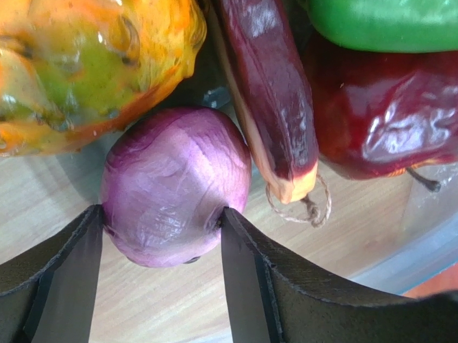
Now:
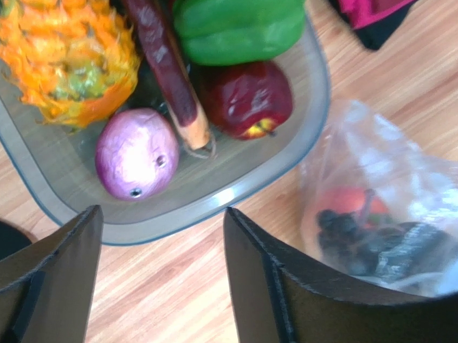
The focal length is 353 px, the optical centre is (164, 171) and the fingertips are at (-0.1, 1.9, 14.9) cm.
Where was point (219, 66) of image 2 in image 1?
[374, 51]
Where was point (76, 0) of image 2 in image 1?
out of view
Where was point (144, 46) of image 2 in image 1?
out of view
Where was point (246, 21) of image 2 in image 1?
out of view
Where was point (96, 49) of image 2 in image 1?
out of view
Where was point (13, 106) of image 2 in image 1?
out of view
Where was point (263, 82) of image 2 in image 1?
[453, 93]
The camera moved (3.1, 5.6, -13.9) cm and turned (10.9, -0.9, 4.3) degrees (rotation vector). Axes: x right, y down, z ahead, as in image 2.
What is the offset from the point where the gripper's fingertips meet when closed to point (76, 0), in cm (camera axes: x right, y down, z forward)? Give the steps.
Same point in image 1: out of view, so can't triangulate
Depth ≈ 23.3 cm
Right of the camera = (x - centre x) · depth / focal length = (76 - 164) · 23.3 / 353 = -5.8 cm
Down from the camera = (y - centre y) · depth / focal length = (0 - 171) · 23.3 / 353 = -11.3 cm
Offset = (right, down, depth) - fingertips = (-5.8, -11.3, 23.3) - (-0.1, 1.9, 14.9) = (-5.7, -13.2, 8.4) cm
Between the fingers? no
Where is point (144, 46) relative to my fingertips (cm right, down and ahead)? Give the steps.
Same point in image 1: out of view, so can't triangulate
Depth ≈ 25.2 cm
Right of the camera = (x - centre x) · depth / focal length = (144 - 164) · 25.2 / 353 = -1.4 cm
Down from the camera = (y - centre y) · depth / focal length = (46 - 171) · 25.2 / 353 = -8.9 cm
Offset = (right, down, depth) - fingertips = (-1.4, -8.9, 25.2) - (-0.1, 1.9, 14.9) = (-1.3, -10.8, 10.3) cm
Between the fingers? no
